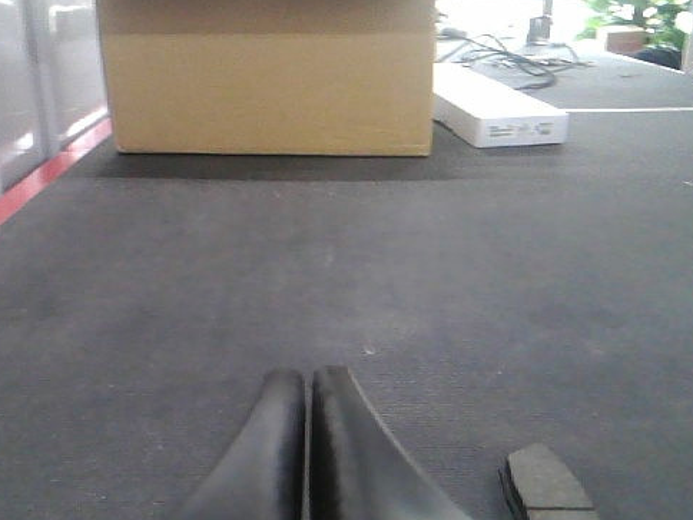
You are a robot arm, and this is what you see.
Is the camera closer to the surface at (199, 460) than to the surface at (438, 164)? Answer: yes
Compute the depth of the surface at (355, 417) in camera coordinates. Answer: 10.3 centimetres
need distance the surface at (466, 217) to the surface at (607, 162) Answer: 32.4 centimetres
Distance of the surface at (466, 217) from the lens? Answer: 77.9 centimetres
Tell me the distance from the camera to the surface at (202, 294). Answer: 59.1 centimetres
